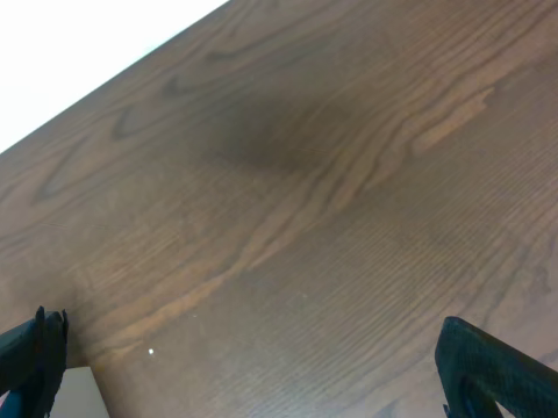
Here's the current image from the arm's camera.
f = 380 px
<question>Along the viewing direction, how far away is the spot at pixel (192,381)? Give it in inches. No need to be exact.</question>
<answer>About 15 in.</answer>
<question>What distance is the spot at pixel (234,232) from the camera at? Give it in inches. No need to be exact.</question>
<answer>About 17 in.</answer>
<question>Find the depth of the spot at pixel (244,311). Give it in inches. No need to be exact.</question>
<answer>About 16 in.</answer>
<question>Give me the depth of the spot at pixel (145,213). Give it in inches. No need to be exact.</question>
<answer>About 18 in.</answer>
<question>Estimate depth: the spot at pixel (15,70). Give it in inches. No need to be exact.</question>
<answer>About 18 in.</answer>
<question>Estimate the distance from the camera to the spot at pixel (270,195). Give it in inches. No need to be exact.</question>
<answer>About 17 in.</answer>
